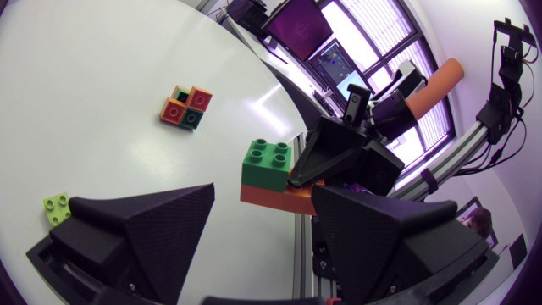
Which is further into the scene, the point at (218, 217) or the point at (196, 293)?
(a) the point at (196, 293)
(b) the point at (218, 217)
b

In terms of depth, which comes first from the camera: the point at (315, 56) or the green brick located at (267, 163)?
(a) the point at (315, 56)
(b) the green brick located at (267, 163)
b

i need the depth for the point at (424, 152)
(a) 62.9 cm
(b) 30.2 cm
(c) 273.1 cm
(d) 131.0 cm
c

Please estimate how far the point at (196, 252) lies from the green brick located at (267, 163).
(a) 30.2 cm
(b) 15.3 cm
b

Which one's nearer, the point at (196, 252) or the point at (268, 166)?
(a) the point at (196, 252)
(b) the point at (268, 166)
b

